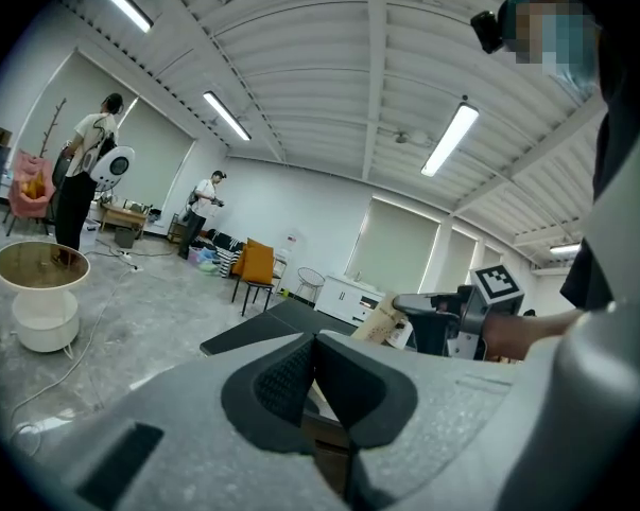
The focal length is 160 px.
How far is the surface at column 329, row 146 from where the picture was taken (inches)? 106.6 inches, roughly.
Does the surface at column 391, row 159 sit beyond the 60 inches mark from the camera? yes
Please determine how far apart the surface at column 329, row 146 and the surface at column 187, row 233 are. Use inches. Roughly 127.0 inches in a straight line.
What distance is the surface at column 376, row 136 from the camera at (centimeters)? Around 202.8 centimeters.
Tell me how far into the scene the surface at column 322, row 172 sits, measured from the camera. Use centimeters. Depth: 343.6 centimeters.
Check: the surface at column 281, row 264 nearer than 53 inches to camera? no
